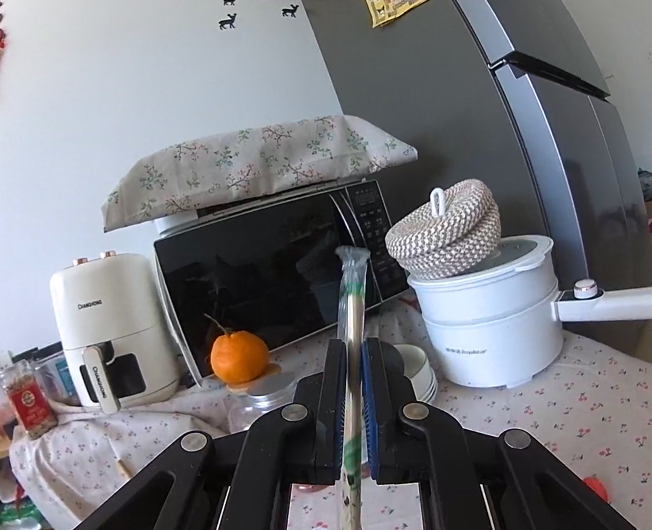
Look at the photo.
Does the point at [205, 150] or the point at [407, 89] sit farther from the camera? The point at [407, 89]
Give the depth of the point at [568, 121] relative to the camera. Around 0.480 m
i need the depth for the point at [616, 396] Around 0.250 m
